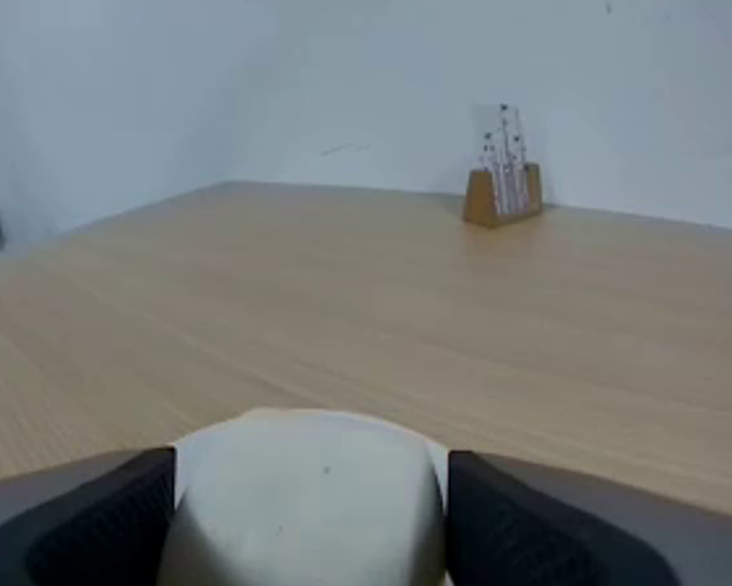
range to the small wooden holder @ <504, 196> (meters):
0.41
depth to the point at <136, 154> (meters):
0.85
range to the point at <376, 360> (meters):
0.23
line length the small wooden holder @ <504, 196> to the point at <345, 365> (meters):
0.28
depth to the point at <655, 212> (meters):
0.43
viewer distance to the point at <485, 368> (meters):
0.22
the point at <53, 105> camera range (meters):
0.96
